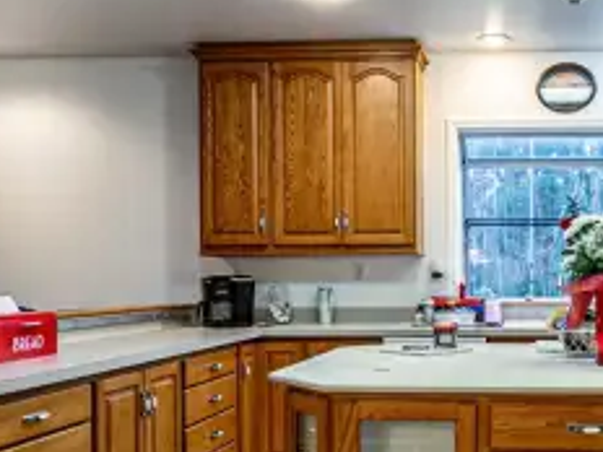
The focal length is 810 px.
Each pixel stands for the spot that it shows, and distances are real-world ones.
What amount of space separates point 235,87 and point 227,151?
377 mm

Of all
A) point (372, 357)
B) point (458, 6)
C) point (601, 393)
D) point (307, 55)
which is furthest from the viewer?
point (307, 55)

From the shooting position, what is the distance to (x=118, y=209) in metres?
5.59

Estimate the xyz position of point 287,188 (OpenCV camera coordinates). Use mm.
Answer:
(-52, -208, 4909)

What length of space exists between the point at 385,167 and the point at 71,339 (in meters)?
1.87

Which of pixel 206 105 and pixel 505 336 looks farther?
pixel 206 105

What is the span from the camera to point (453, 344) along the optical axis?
2939 mm

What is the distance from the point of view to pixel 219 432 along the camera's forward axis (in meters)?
4.23

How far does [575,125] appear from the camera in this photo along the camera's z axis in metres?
4.83

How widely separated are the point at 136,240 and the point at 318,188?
134 cm

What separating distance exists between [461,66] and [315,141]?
41.1 inches

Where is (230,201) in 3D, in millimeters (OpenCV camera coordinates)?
(-374, -130, 5000)

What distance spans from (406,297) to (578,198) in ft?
4.16

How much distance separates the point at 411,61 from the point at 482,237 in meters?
1.20

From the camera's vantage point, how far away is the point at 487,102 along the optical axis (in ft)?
16.4

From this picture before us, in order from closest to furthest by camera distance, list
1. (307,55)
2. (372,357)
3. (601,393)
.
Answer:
(601,393) → (372,357) → (307,55)

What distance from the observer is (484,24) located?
175 inches

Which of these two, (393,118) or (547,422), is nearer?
(547,422)

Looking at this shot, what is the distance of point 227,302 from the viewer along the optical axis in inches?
200

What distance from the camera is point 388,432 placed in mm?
2112

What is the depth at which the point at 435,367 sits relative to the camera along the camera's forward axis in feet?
7.67

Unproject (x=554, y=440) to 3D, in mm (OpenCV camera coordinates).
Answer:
(636, 544, 1949)

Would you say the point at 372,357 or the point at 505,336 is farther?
the point at 505,336
